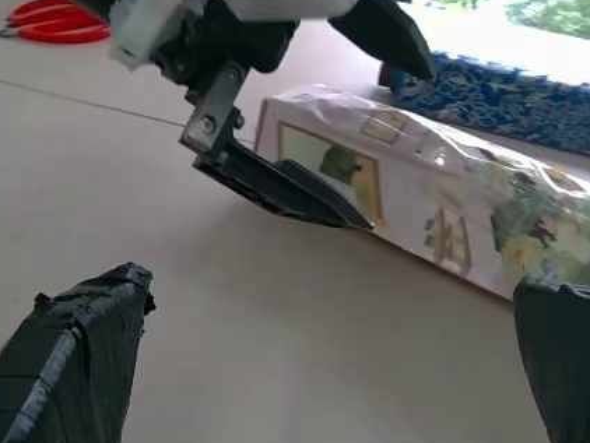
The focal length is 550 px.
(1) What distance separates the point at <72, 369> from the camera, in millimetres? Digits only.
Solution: 66
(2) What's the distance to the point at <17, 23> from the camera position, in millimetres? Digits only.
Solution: 457
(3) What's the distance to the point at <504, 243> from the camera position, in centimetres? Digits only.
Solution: 25.6
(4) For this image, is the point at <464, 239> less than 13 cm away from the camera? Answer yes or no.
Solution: no
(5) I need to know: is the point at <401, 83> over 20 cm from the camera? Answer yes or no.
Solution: yes
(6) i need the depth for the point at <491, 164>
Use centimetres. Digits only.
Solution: 25.6
